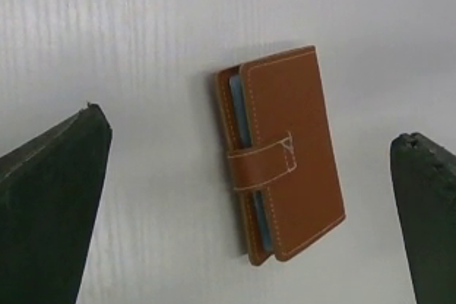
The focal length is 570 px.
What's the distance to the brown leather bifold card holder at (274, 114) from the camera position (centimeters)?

30.0 cm

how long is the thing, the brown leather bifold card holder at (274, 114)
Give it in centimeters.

10.3 cm

